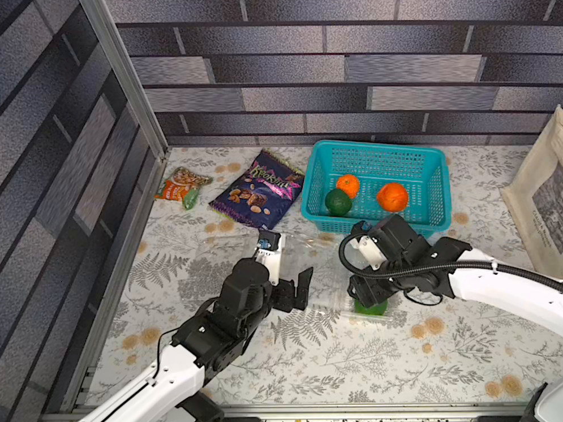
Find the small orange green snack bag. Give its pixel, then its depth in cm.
(184, 185), 109.1 cm
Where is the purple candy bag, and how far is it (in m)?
(261, 194), 1.055 m
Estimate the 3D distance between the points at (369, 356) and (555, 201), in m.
0.543
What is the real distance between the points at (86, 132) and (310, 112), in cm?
56.1
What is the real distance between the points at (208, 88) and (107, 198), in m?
0.381
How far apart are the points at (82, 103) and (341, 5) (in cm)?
61.7
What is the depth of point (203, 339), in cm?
58.1
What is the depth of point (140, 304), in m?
0.929
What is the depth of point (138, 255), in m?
1.014
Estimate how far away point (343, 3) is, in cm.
94.6
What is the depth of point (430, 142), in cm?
127.5
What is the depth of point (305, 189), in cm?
101.5
